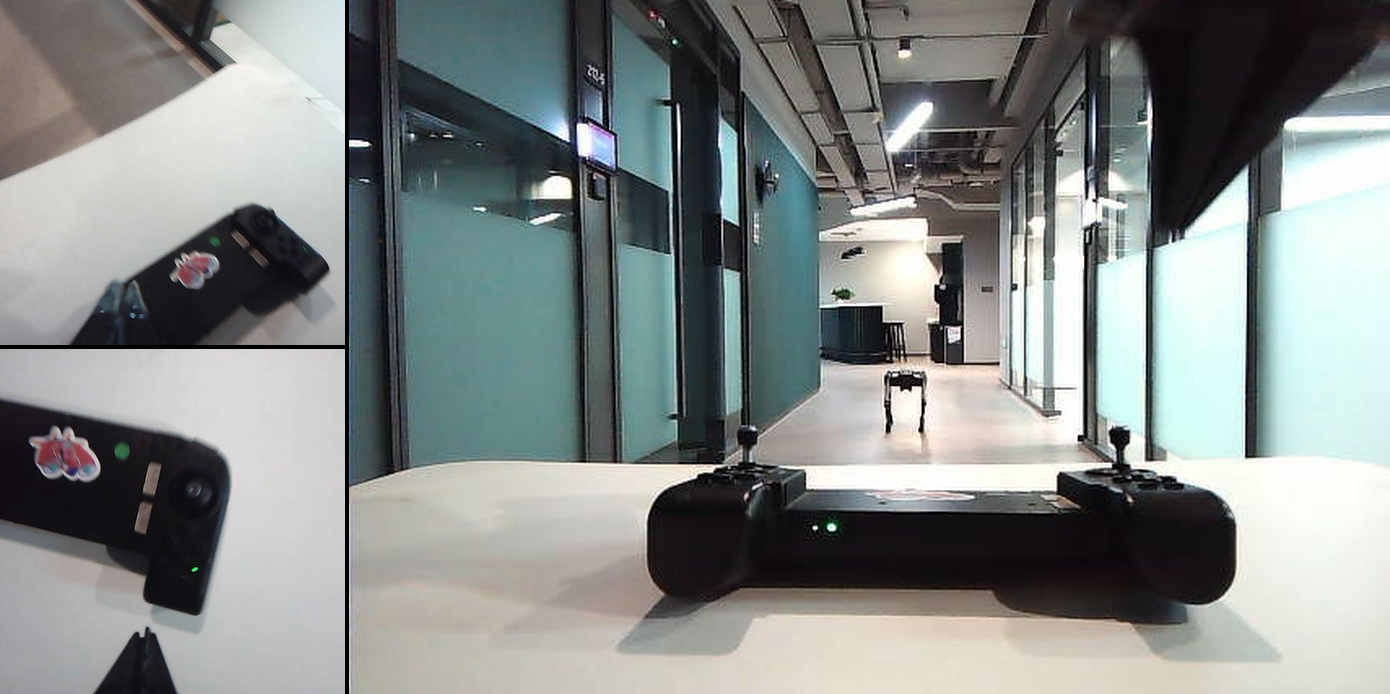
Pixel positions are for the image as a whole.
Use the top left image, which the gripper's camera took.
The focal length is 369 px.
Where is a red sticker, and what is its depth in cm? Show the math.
Pixel: (193, 268)
Endpoints: (175, 263), (212, 275)
Span in pixels = sqrt((212 - 175)^2 + (275 - 263)^2) = 39 px
True span: about 3.6 cm
Depth = focal length * true span / span in pixels = 369 * 3.6 / 39 = 34.1 cm
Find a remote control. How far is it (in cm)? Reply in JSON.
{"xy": [218, 279], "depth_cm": 34.9}
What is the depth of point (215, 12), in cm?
153.5
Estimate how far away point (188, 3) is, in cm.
157.3
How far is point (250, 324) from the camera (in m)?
0.360
